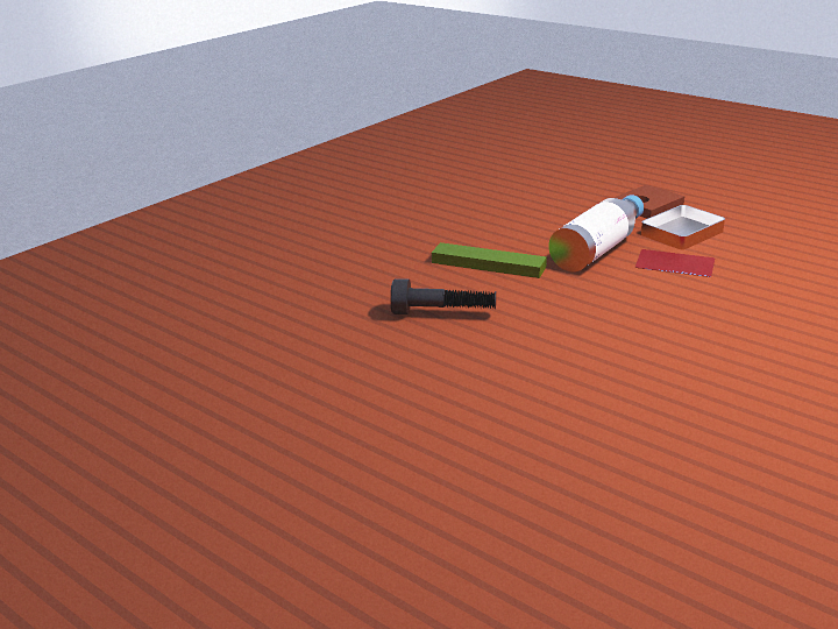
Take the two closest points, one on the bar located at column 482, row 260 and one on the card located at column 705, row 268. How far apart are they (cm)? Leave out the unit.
10.4

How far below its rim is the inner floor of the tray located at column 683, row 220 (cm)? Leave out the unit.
1.6

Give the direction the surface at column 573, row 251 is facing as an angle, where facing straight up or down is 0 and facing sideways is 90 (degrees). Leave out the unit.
90

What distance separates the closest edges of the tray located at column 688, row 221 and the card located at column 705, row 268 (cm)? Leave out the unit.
1.4

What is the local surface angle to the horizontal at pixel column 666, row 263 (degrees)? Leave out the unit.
0

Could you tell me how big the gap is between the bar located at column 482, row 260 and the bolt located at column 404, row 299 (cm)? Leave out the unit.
9.5

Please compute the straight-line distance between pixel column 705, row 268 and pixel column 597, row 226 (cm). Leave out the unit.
13.5

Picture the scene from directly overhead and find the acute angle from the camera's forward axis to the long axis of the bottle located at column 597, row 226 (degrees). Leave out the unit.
38

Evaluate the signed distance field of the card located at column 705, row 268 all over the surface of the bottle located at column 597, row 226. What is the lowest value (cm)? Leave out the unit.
2.4

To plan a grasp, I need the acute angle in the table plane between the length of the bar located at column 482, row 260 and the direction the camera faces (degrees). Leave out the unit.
68

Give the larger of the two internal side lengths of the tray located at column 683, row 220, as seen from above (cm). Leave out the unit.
8.5

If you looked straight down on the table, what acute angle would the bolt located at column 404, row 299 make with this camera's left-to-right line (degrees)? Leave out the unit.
7

